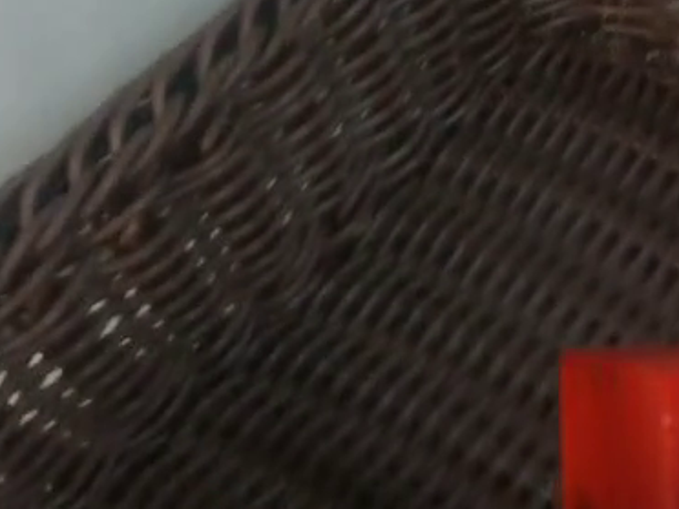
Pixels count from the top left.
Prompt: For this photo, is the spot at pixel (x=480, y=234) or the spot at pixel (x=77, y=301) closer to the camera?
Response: the spot at pixel (x=77, y=301)

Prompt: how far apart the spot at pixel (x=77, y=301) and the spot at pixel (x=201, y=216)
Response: about 0.033 m

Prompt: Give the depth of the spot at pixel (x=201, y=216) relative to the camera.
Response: about 0.238 m

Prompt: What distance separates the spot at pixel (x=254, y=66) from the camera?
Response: about 0.234 m

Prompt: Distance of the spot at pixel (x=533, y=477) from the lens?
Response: about 0.245 m

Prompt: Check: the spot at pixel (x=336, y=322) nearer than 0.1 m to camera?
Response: no

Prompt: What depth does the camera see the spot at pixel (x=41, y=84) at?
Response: about 0.257 m

